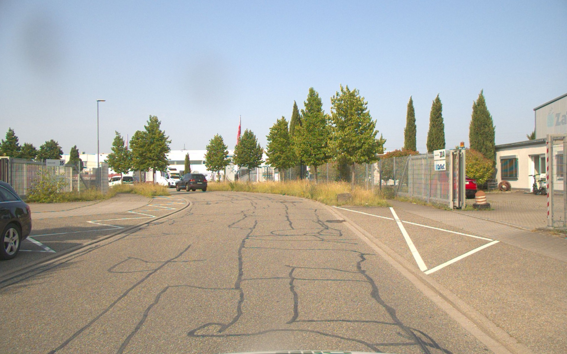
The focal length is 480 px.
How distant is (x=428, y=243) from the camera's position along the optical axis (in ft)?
32.8

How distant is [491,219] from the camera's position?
1388 cm

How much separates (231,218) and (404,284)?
10117 millimetres

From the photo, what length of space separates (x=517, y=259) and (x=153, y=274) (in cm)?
589

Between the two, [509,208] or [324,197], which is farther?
[324,197]

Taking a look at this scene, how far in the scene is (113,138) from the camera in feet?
157

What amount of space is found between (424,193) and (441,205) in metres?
2.77

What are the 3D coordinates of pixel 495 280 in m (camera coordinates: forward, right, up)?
(6.61, 2.88, -1.41)

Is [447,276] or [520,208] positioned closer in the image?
[447,276]

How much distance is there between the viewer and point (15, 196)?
9.13 m

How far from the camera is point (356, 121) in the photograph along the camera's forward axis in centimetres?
2232

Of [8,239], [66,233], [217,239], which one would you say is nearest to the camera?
[8,239]

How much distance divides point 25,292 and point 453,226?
999cm

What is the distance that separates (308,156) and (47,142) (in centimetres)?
3964

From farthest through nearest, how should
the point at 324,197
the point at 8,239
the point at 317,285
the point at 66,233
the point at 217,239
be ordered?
the point at 324,197 > the point at 66,233 > the point at 217,239 > the point at 8,239 > the point at 317,285

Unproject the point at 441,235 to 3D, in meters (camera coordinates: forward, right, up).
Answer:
(10.93, 3.53, -1.35)

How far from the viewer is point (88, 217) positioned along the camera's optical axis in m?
16.6

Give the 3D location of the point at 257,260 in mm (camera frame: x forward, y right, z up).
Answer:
(8441, -553, -1454)

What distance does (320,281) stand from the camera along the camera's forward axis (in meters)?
6.86

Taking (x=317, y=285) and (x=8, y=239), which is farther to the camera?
(x=8, y=239)

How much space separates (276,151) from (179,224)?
2328 centimetres

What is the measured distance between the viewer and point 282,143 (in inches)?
1490

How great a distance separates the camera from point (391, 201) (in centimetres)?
2239
